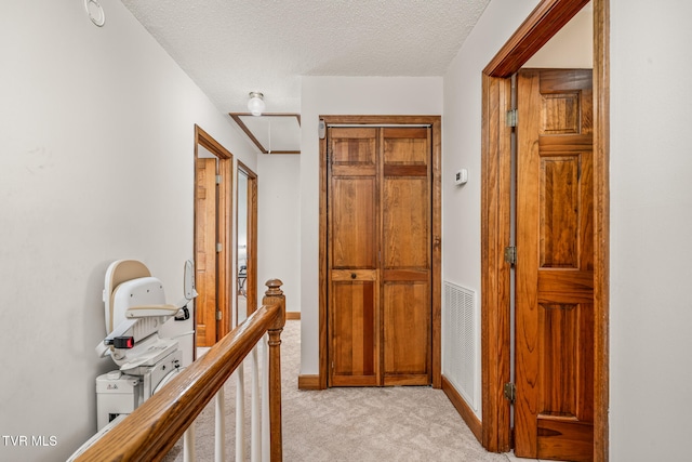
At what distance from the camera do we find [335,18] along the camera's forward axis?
2.09m

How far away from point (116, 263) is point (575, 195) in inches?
94.0

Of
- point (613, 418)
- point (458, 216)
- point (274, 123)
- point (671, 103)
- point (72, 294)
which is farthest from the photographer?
point (274, 123)

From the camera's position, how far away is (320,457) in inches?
76.2

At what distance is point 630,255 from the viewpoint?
3.30 ft

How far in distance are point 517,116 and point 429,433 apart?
1902 mm

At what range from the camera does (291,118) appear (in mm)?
3904

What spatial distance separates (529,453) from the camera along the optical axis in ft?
6.32

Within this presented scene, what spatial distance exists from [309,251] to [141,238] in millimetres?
1178

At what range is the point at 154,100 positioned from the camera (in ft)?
7.58

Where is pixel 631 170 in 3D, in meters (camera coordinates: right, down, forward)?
(0.80, -0.17, 1.00)

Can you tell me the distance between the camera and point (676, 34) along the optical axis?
0.87 metres

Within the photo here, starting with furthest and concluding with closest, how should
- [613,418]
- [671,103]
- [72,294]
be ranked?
[72,294]
[613,418]
[671,103]

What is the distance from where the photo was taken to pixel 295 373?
122 inches

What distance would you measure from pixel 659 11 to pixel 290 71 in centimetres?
233

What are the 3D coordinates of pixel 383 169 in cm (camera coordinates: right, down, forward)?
(30, -49, 286)

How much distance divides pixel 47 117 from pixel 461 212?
2.24m

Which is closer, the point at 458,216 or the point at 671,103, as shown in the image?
the point at 671,103

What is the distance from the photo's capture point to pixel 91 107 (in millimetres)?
1703

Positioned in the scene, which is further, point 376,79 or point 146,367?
point 376,79

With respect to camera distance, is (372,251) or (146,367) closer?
(146,367)

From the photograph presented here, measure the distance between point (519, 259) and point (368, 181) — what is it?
4.35 feet

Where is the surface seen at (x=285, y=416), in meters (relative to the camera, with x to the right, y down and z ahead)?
(-0.40, 1.22, 2.37)
